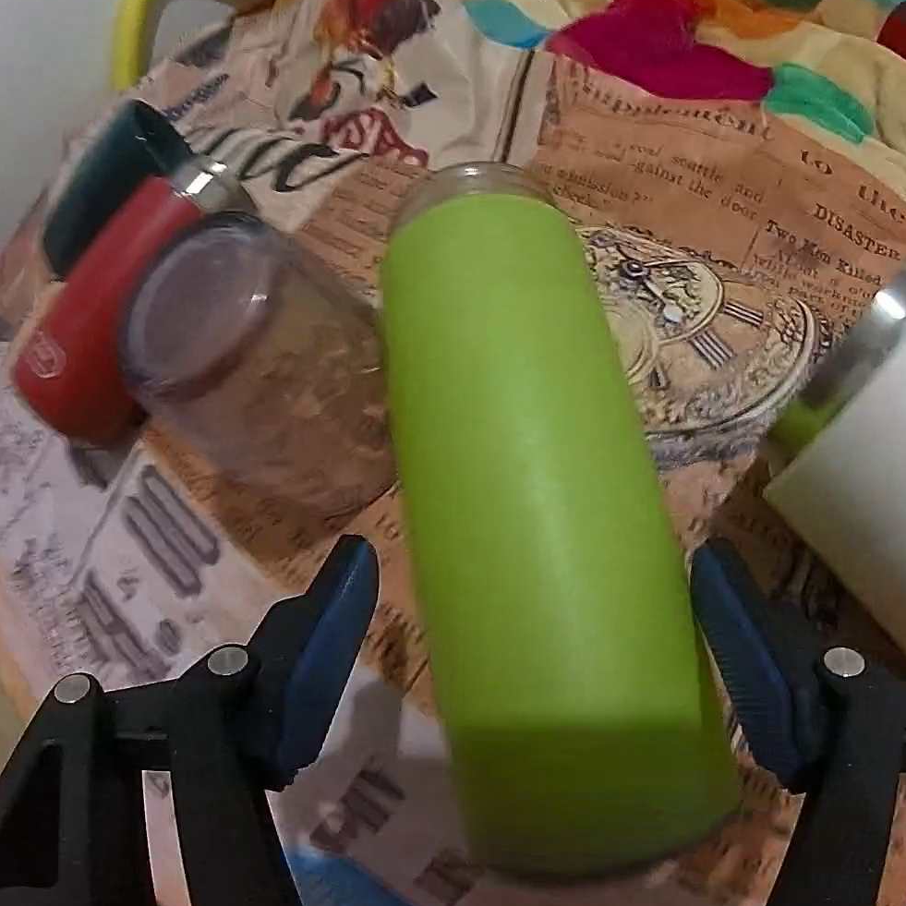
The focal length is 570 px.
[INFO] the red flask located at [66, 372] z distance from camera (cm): 16.3
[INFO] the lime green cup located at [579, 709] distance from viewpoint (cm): 9.3
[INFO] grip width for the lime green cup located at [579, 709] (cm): 5.6
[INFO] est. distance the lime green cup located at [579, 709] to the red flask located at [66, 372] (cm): 20.8
